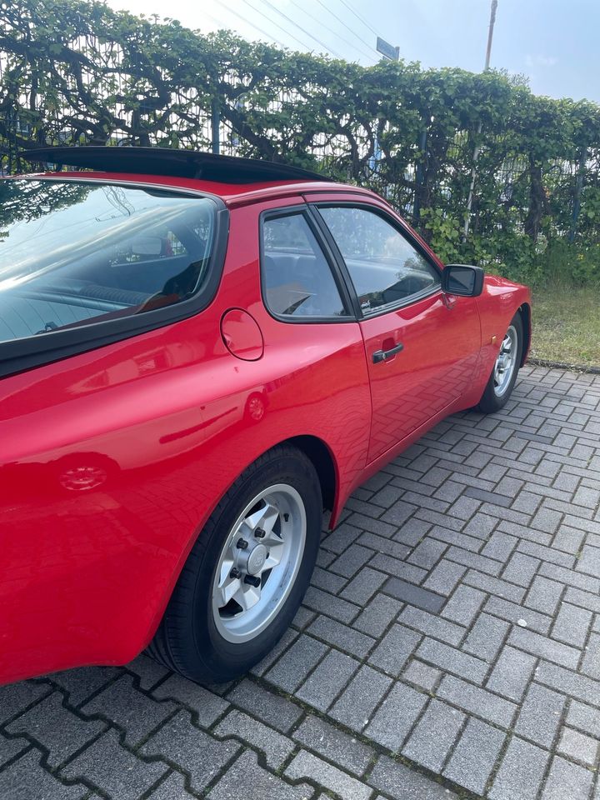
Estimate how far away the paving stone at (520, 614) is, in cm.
253.3
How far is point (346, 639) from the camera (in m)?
2.387
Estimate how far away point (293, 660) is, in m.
2.252
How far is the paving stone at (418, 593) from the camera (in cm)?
263.7
